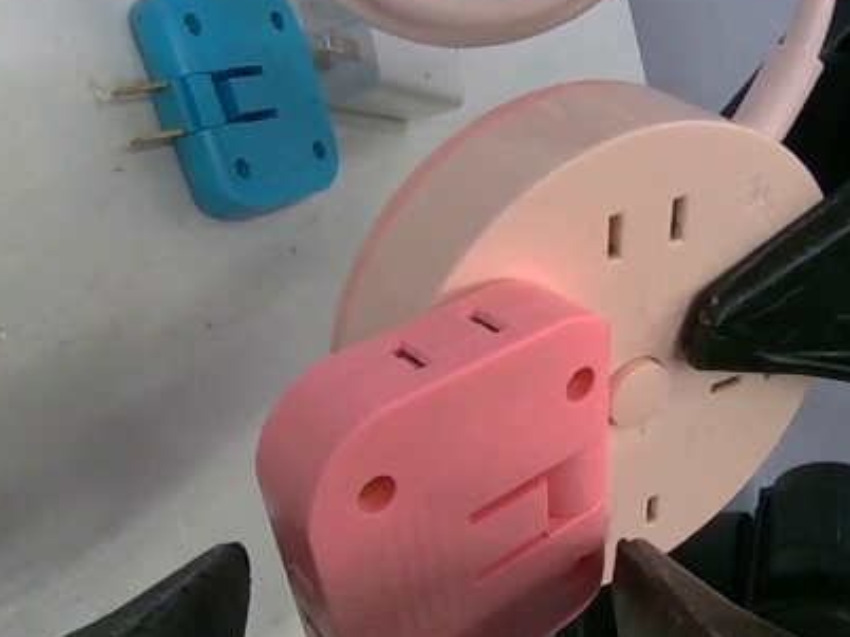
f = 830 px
Sweeping the red-pink plug seen at (434, 460) away from the blue plug seen at (233, 85) means moving it which way in the image, right or left?
Answer:
Right
Suppose the red-pink plug seen at (434, 460) and the blue plug seen at (233, 85) trade spots. Would the red-pink plug seen at (434, 460) then be the one farther left in the image?
Answer:
Yes
If the camera moved only as far as the red-pink plug seen at (434, 460) is away, would it still fall short of the blue plug seen at (233, 85)?
Answer:
Yes
If I tell someone to run a cable straight from the camera to one object, which needs less cable, the red-pink plug seen at (434, 460) or the blue plug seen at (233, 85)?
Answer:
The red-pink plug
